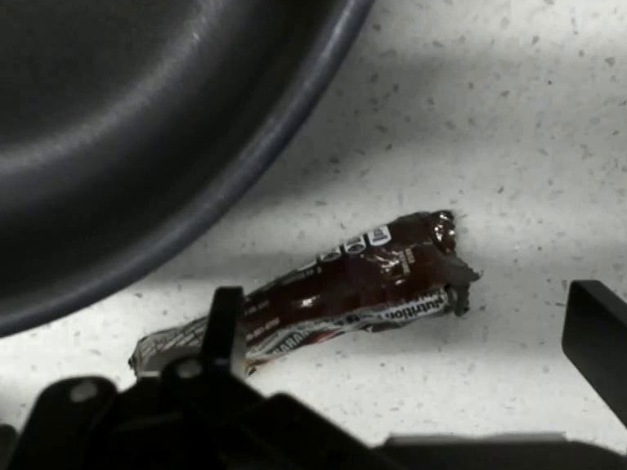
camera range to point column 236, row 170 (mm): 132
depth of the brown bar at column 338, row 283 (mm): 190
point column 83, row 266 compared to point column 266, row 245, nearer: point column 83, row 266
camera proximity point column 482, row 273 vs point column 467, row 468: point column 467, row 468
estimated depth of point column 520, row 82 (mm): 184
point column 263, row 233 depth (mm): 205
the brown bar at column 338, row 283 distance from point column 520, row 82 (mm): 83
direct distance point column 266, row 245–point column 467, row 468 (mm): 130
